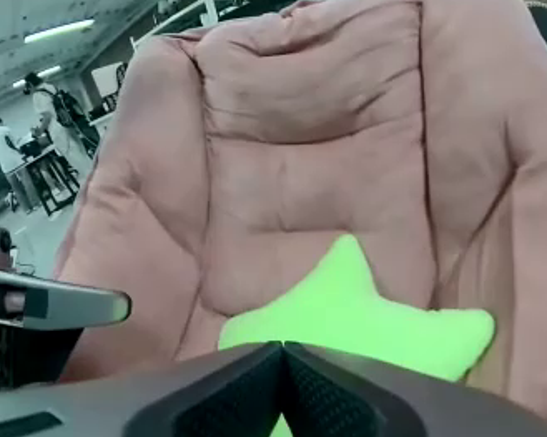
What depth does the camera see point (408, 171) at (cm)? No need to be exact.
about 31 centimeters
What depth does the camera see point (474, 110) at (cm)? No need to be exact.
about 21 centimeters
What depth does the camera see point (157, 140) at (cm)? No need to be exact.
about 36 centimeters
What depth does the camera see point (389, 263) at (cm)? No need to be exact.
about 31 centimeters
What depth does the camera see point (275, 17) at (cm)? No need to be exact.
about 33 centimeters
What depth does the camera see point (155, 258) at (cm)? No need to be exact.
about 34 centimeters
